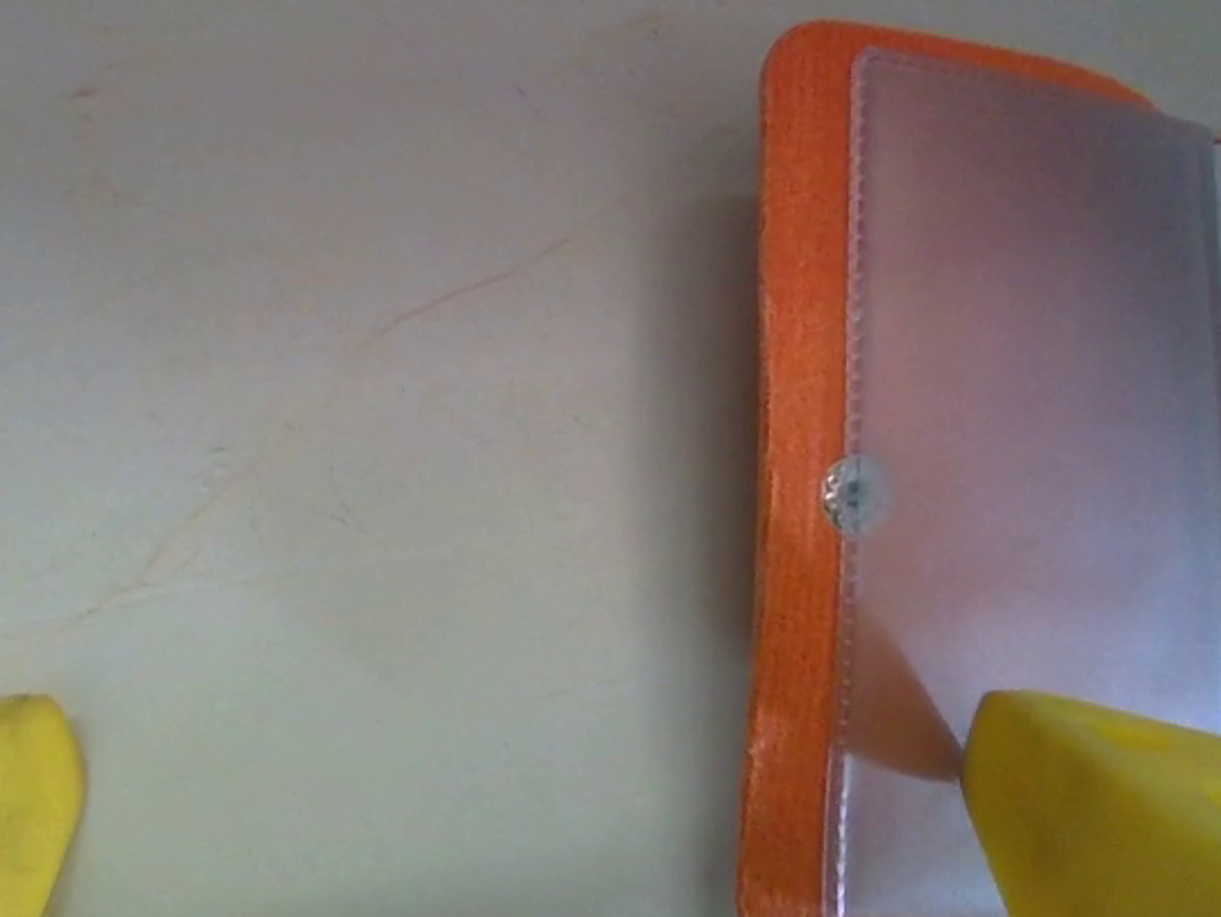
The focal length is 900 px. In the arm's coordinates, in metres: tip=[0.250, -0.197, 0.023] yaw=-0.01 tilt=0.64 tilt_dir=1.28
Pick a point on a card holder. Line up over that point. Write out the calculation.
Card holder: pixel (999, 436)
Going straight down, the gripper lands at: (498, 724)
Offset right in the picture ≈ 0.052 m
Offset up in the picture ≈ 0.032 m
Picture right, in the arm's axes = (cos(yaw), sin(yaw)) = (cos(-0.01), sin(-0.01)) = (1.000, -0.010)
Picture up, in the arm's axes = (-sin(yaw), cos(yaw)) = (0.010, 1.000)
Move = offset right × picture right + offset up × picture up = 0.052 × (1.000, -0.010) + 0.032 × (0.010, 1.000) = (0.052, 0.031) m
Target = tip + move = (0.250, -0.197) + (0.052, 0.031) = (0.302, -0.166) m
Length of the move = √(0.052² + 0.031²) = 0.061 m
Lined up before the move (within 0.02 m)? 0.061 ≥ 0.02, so no
